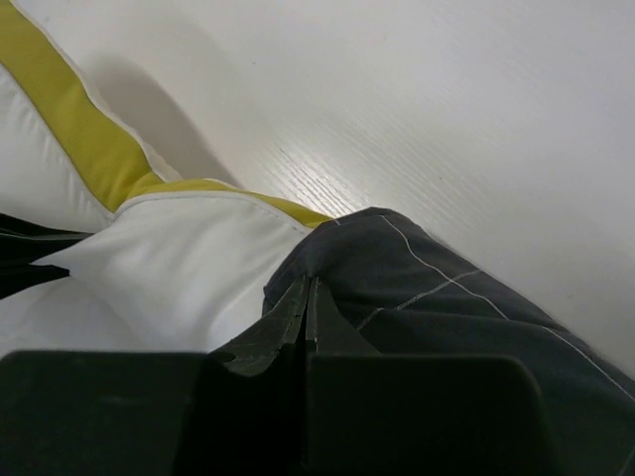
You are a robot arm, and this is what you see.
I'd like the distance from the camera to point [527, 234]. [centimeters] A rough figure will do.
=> Somewhere near 22 cm.
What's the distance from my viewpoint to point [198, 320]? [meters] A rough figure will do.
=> It's about 0.17 m away.
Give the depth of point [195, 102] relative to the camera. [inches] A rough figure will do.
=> About 12 in from the camera.
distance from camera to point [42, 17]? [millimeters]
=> Point [42, 17] sits about 399 mm away.
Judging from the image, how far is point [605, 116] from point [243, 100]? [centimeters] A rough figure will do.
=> Straight line: 24 cm.
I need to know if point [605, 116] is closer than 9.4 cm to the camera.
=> no
